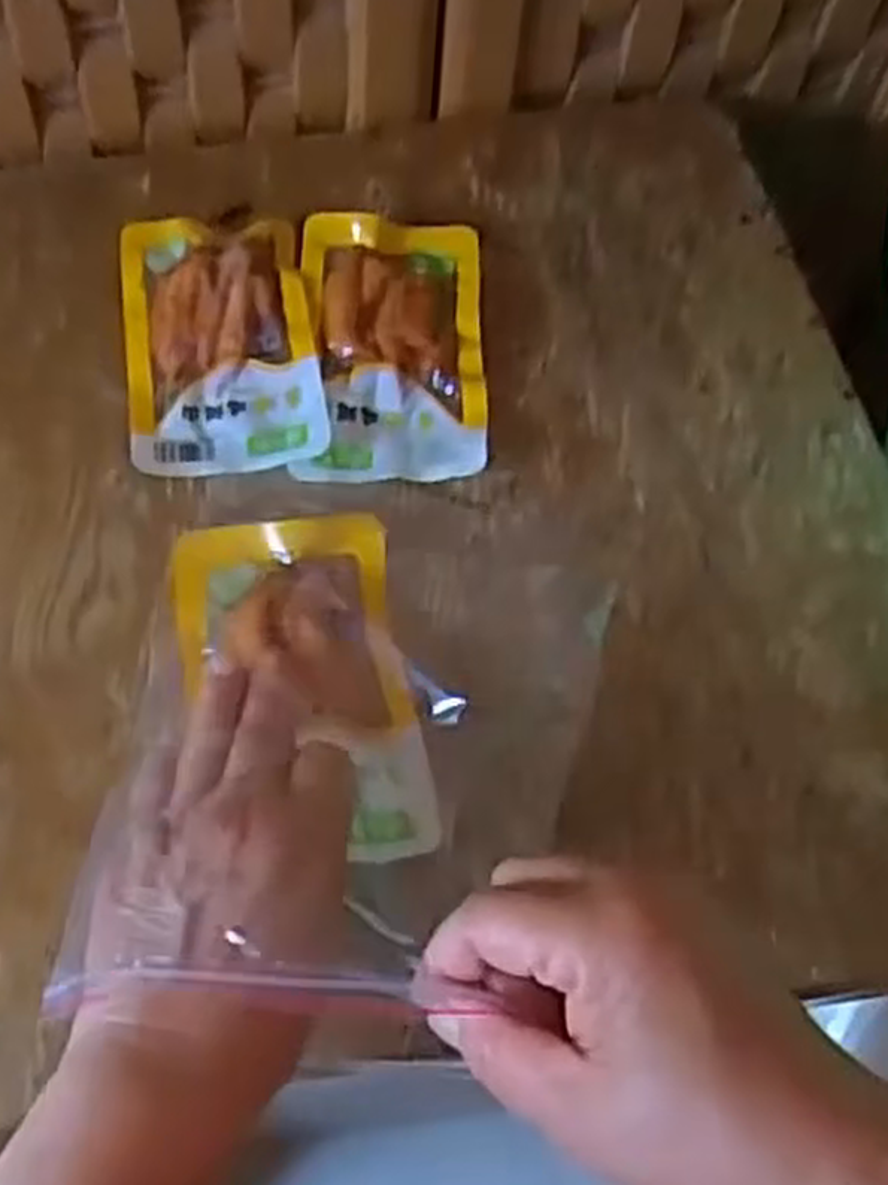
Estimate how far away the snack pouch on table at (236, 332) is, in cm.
52.3
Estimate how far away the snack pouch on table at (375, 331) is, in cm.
52.0
